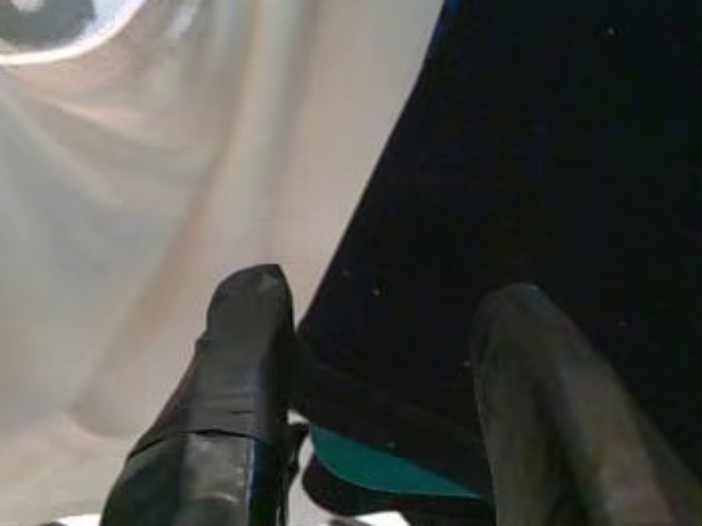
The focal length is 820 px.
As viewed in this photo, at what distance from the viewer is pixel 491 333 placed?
3.76 inches

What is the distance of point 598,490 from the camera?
68mm

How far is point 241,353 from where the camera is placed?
0.079m

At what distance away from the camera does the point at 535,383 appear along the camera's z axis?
8.0 cm

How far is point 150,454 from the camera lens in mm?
69

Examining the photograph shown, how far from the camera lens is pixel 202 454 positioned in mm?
67

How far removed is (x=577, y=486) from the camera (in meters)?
0.070

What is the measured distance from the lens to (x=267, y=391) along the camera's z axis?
76mm
